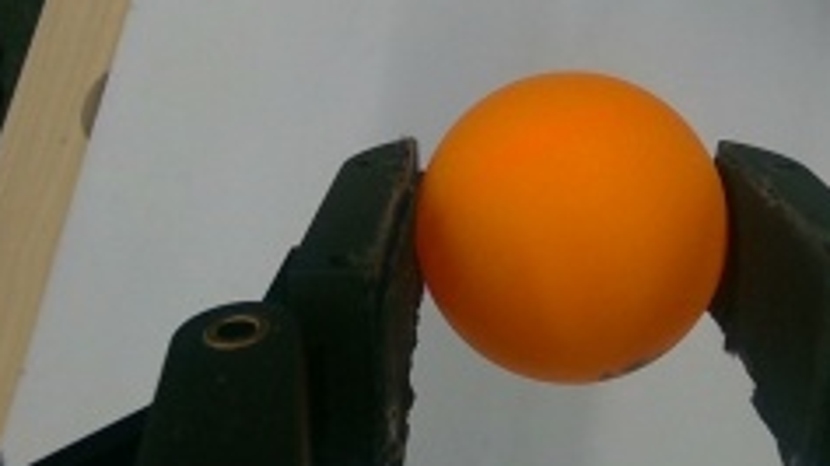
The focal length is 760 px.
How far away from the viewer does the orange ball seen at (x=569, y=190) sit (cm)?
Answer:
~7.5 cm.
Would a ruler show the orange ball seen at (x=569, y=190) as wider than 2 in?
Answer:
No.
